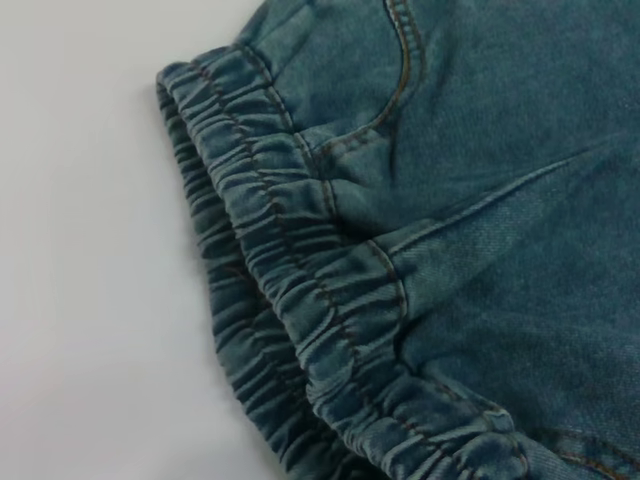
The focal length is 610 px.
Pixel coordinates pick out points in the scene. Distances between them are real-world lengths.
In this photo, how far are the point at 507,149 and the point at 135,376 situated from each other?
0.193 meters

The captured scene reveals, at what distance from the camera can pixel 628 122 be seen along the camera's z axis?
0.962ft

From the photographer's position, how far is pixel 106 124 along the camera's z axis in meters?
0.284

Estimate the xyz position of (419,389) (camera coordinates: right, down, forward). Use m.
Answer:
(0.041, 0.057, 0.238)

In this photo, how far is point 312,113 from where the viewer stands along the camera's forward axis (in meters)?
0.285

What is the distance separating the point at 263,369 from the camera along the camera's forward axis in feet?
0.796

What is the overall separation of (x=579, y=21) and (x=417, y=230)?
148mm

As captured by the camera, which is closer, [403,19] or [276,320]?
[276,320]

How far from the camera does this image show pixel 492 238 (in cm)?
26.4

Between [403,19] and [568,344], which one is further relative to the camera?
[403,19]

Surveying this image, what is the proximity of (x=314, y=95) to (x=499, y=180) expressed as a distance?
9.4cm

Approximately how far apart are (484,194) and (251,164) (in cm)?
10.4

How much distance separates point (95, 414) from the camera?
238mm

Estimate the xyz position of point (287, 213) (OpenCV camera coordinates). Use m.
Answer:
(-0.011, -0.012, 0.255)

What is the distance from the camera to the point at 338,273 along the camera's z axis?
0.811 feet

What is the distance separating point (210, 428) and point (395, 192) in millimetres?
126

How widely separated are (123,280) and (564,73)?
0.230 m

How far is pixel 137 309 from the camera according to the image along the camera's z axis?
253 mm

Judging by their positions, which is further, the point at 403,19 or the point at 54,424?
the point at 403,19

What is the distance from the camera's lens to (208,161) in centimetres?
26.5

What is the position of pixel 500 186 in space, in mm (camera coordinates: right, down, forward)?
(84, -25, 275)
